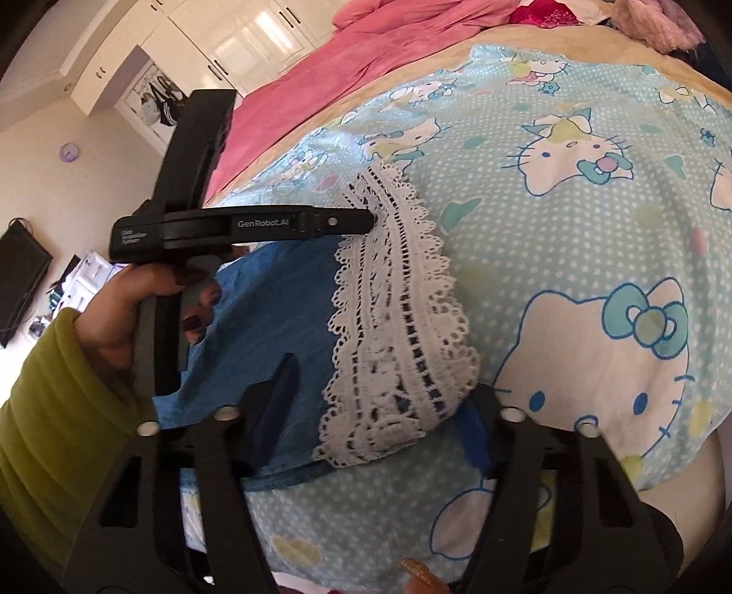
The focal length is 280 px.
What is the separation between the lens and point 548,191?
13.1 centimetres

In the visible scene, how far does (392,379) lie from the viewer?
0.097 meters

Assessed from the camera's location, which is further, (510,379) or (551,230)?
(551,230)

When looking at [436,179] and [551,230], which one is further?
[436,179]

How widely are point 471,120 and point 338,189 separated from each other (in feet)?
0.504

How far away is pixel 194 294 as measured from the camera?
156mm

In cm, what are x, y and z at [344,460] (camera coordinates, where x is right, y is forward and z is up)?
(-0.9, 10.1, -7.1)

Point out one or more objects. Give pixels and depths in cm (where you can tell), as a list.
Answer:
- light blue cat-print sheet [572, 237]: 10.7 cm
- white lace hem [393, 319]

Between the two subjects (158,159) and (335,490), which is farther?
(158,159)

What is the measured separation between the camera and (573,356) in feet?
0.267

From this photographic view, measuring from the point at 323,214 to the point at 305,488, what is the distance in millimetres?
147

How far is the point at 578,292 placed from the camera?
0.301 feet

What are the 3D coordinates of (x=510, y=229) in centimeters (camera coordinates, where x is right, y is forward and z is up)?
(7.6, 13.1, 3.2)

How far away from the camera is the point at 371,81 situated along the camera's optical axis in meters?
0.591

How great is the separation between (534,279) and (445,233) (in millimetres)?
61

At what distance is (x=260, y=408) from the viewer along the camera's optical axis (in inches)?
3.03

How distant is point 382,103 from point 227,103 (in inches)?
13.05

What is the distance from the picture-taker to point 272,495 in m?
0.119
